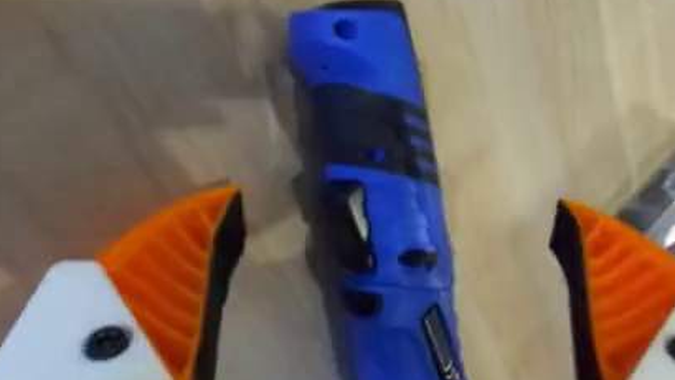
Need depth of the point at <94, 65> from the camera.
A: 10.6 centimeters B: 6.3 centimeters C: 17.9 centimeters
C: 17.9 centimeters

Looking from the camera, how much further away is the point at <570, 25> than the point at <15, 174>?
A: 2.7 centimeters B: 5.6 centimeters C: 25.1 centimeters D: 11.9 centimeters
D: 11.9 centimeters

How far is the point at <304, 281> from where the picture was taken?
A: 102.3 centimeters B: 23.9 centimeters C: 211.8 centimeters D: 49.4 centimeters
B: 23.9 centimeters

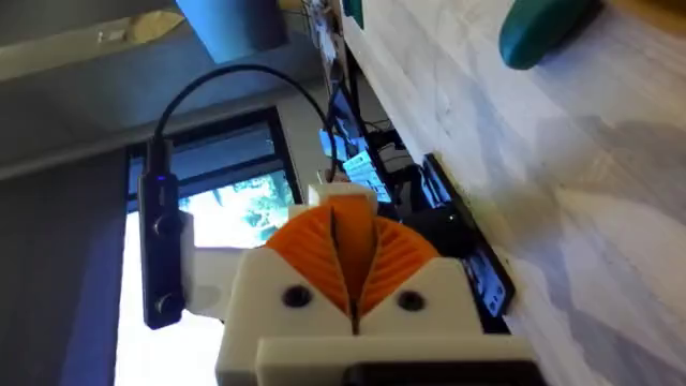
Need depth of the point at <285, 327> from the camera.
A: 26.3 centimeters B: 11.9 centimeters C: 17.7 centimeters
B: 11.9 centimeters

Looking from the camera, how much further away is the point at <449, 107> than the point at <571, 108>?
A: 74.5 centimeters B: 34.5 centimeters C: 16.0 centimeters D: 160.8 centimeters
C: 16.0 centimeters

How far is the point at <147, 301> from where the picture was taken?
A: 29.8 centimeters B: 47.3 centimeters
A: 29.8 centimeters

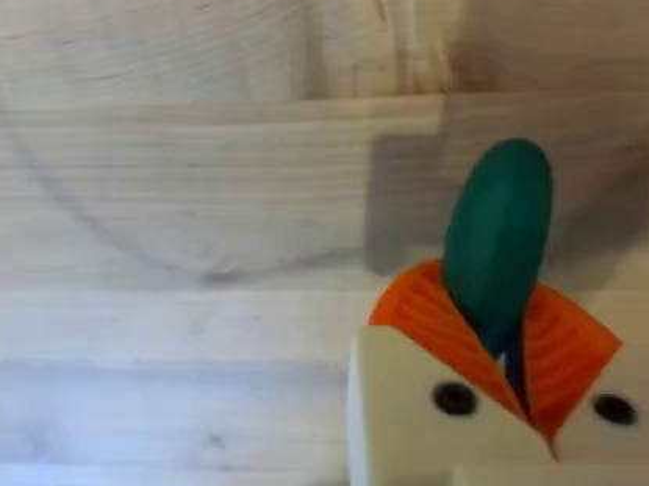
Need depth of the point at <455, 133> from the camera.
A: 122.8 centimeters B: 39.5 centimeters C: 69.7 centimeters D: 22.4 centimeters
D: 22.4 centimeters

Looking from the camera, how much further away is the point at <215, 469> than the point at <271, 353>?
A: 1.7 centimeters B: 0.9 centimeters C: 3.1 centimeters D: 5.6 centimeters
D: 5.6 centimeters

How far is the point at <227, 207> from where the picture was taken?
A: 8.2 centimeters B: 25.3 centimeters C: 44.5 centimeters D: 14.4 centimeters
B: 25.3 centimeters

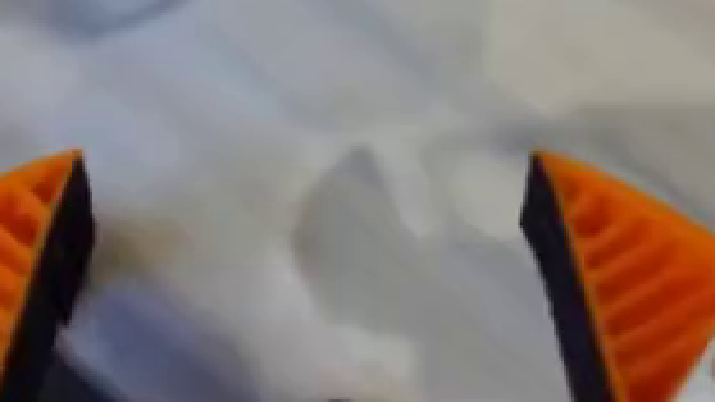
Need depth of the point at <357, 101> from the camera.
A: 73.7 centimeters B: 41.1 centimeters
B: 41.1 centimeters

How far is the point at <272, 201> from where the picture was taken?
A: 92.7 centimeters B: 42.3 centimeters C: 19.3 centimeters D: 8.8 centimeters
B: 42.3 centimeters

